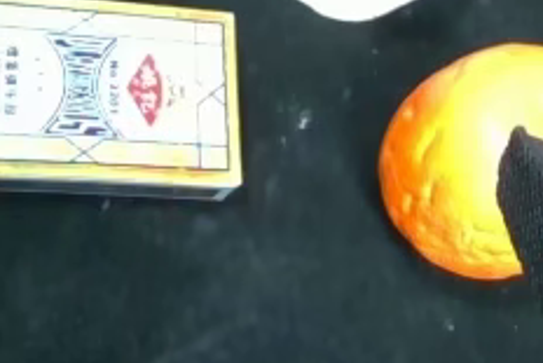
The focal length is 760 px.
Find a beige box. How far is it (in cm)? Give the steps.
Location: (87, 106)
Edges: (83, 191), (94, 2)
Apparent span = √((94 - 83)² + (191 - 2)²) = 189 px
True span ≈ 6.2 cm
Depth = focal length × true span / apparent span = 760 × 6.2 / 189 = 24.9 cm
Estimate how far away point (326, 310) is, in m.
0.252
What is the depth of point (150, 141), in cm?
23.7
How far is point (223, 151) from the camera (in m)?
0.241
